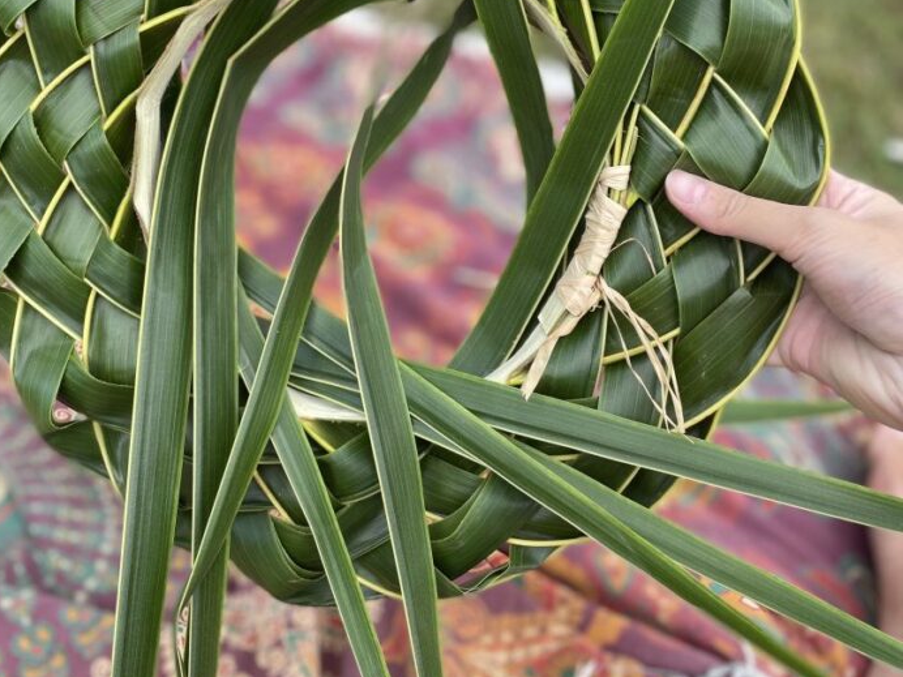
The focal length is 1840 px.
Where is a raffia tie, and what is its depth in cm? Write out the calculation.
Position in the image: (590, 296)
Edge pixels: (602, 172), (671, 427)
Size in pixels = sqrt((671 - 602)**2 + (427 - 172)**2) = 264 px
Physical size ~ 10.4 cm
Depth = focal length * physical size / size in pixels = 1840 * 10.4 / 264 = 72.5 cm
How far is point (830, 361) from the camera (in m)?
0.844
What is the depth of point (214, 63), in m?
0.772
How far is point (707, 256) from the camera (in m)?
0.738
